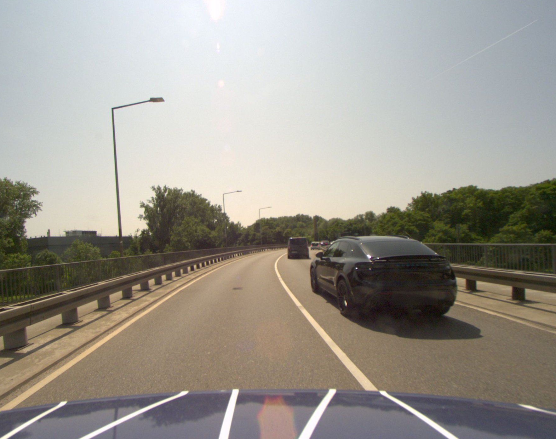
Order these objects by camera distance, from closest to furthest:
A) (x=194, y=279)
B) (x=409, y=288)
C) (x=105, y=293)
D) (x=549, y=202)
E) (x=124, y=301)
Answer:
(x=409, y=288) < (x=105, y=293) < (x=124, y=301) < (x=194, y=279) < (x=549, y=202)

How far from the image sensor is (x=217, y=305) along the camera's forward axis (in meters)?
7.56

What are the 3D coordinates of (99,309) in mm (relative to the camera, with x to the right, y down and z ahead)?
(-4186, 2061, 5962)

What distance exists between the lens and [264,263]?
2312cm

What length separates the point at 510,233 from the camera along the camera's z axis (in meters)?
74.7

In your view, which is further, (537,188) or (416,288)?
(537,188)

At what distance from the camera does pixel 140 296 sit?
27.5 feet

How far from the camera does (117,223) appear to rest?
13.0m

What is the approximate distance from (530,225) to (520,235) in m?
14.7

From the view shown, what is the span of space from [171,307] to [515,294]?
25.1 feet

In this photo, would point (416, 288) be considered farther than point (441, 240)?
No

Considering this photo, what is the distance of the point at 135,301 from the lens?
7.56 meters

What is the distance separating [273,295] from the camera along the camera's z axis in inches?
354

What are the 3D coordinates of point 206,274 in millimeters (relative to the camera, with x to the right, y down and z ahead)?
(-3966, 2925, 14794)

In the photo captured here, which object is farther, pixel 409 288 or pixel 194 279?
pixel 194 279

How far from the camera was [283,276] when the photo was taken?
13.6m

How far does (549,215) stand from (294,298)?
9994cm

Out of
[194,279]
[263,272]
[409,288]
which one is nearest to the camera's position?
[409,288]

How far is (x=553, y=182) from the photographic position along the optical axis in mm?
87090

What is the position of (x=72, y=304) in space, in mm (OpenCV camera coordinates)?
(-3692, 1495, 4516)

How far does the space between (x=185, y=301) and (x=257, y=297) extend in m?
2.18

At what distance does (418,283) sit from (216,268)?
1506cm

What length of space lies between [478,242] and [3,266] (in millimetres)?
129552
